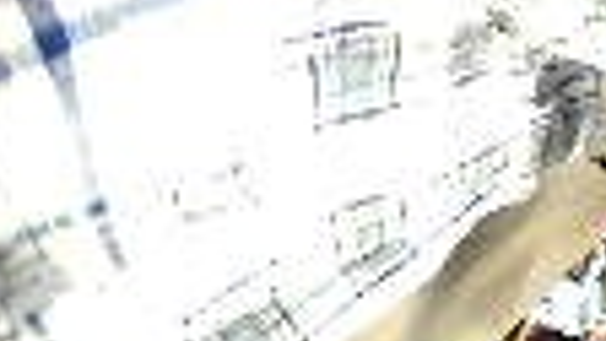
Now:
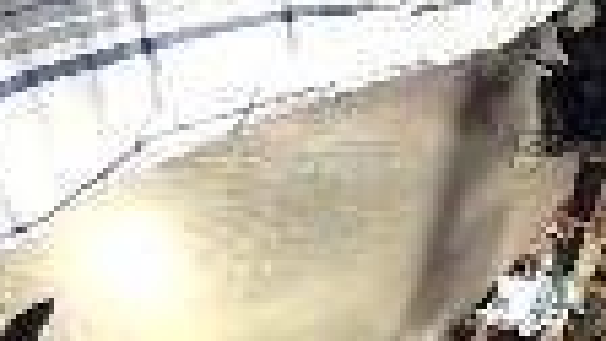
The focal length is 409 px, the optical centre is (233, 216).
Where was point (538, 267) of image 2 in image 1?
[587, 273]
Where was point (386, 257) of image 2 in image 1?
out of view
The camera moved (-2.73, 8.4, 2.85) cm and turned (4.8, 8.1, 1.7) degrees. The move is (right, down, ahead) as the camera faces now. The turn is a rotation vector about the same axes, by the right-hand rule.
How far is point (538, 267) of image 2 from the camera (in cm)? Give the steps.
Same point in image 1: (587, 273)
Lens distortion: too large to triangulate
Depth by eye ~ 144.1 cm
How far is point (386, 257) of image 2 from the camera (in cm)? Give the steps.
Same point in image 1: out of view, so can't triangulate
Depth by eye ~ 24.8 cm
